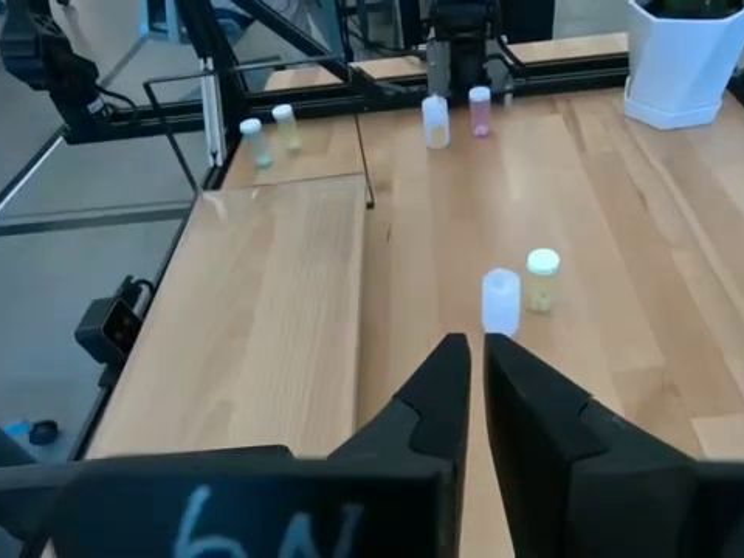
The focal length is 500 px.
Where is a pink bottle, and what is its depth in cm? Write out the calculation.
Pixel: (479, 95)
Edges: (479, 87), (479, 135)
Apparent span = 135 − 87 = 48 px
True span ≈ 6.5 cm
Depth = focal length × true span ÷ apparent span = 500 × 6.5 ÷ 48 = 67.7 cm
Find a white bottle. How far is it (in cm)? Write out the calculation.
Pixel: (434, 103)
Edges: (433, 95), (438, 147)
Apparent span = √((438 − 433)² + (147 − 95)²) = 52 px
True span ≈ 6.8 cm
Depth = focal length × true span ÷ apparent span = 500 × 6.8 ÷ 52 = 65.4 cm
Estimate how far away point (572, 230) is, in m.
0.544
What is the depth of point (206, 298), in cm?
46.3
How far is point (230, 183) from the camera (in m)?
0.682
